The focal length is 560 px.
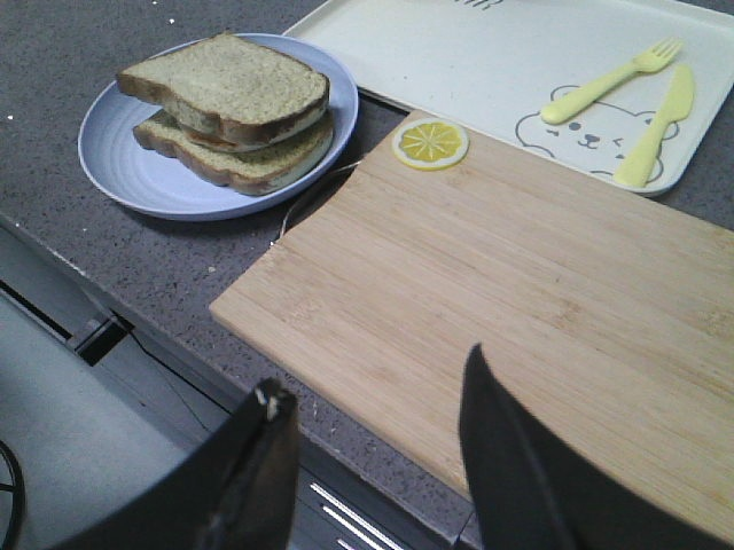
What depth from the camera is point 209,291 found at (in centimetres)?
38.1

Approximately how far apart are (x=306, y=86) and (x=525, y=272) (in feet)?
0.70

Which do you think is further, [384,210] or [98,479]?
[98,479]

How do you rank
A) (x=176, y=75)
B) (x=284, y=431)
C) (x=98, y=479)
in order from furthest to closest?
(x=98, y=479), (x=176, y=75), (x=284, y=431)

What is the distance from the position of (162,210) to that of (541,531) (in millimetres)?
367

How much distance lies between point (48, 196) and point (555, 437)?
1.513 ft

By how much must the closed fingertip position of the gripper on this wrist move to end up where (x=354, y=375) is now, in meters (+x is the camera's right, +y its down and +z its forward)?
(-0.008, 0.034, 0.209)

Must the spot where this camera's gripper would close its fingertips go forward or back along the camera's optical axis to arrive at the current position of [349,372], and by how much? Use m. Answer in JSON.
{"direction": "forward", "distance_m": 0.209}

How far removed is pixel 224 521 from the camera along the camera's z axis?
0.07 metres

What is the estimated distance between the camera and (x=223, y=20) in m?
0.60

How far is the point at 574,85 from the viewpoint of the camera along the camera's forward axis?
0.49 m

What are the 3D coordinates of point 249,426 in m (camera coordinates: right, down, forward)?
(-0.018, 0.027, 0.091)

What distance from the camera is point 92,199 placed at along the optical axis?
0.44 meters

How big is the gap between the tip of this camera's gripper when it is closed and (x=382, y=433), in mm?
203

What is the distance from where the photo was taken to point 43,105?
0.52m

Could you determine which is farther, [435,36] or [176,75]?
[435,36]

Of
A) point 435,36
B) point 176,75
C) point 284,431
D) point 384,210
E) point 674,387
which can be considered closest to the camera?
point 284,431

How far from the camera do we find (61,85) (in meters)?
0.54

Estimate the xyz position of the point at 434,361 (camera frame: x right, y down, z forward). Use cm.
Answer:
(4.1, 5.8, 32.7)

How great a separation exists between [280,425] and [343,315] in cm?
25.0

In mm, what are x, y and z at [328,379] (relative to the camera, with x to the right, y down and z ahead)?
(-20, 68, 324)

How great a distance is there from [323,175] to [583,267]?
0.20 meters

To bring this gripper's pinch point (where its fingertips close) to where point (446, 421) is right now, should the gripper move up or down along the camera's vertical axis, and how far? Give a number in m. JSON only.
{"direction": "down", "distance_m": 0.054}

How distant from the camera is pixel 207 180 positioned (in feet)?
1.44

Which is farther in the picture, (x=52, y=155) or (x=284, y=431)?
(x=52, y=155)

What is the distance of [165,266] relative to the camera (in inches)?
15.63

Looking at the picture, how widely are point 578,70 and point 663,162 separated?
0.13m
